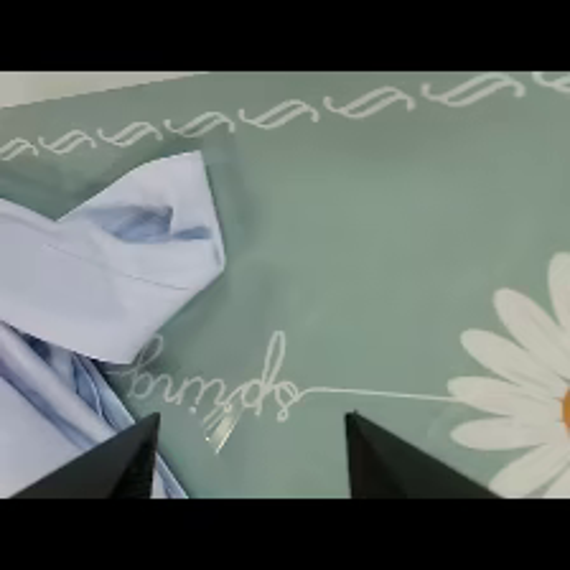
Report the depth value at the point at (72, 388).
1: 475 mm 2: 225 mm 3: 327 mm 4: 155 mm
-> 3
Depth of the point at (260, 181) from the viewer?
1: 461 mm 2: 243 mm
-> 2
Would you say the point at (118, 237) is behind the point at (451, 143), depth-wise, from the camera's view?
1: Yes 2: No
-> 1
